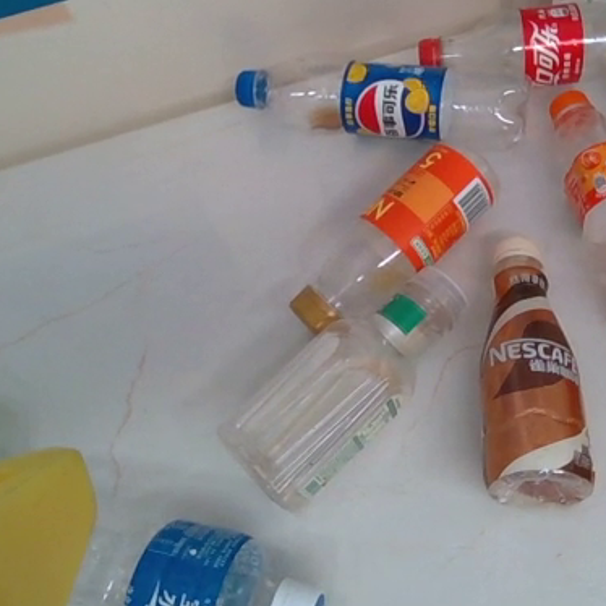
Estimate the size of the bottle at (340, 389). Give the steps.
Real size ~ 15.8 cm
Edges: (253, 477), (450, 280)
Apparent size = sqrt((450 - 253)**2 + (477 - 280)**2) = 279 px
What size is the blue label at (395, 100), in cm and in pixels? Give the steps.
Real size ~ 7.5 cm
Edges: (340, 97), (439, 104)
Apparent size = sqrt((439 - 340)**2 + (104 - 97)**2) = 99 px
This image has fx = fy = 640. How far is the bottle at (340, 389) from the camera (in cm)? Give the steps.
Depth = focal length * real size / apparent size = 640 * 15.8 / 279 = 36.2 cm
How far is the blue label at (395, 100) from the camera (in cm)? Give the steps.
Depth = focal length * real size / apparent size = 640 * 7.5 / 99 = 48.5 cm
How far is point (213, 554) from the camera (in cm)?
31.2
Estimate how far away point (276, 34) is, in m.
0.532
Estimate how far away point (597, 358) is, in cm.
40.0
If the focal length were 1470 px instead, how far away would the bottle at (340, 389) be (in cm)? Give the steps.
Depth = focal length * real size / apparent size = 1470 * 15.8 / 279 = 83.2 cm
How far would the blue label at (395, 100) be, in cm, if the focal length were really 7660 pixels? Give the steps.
Depth = focal length * real size / apparent size = 7660 * 7.5 / 99 = 580.3 cm
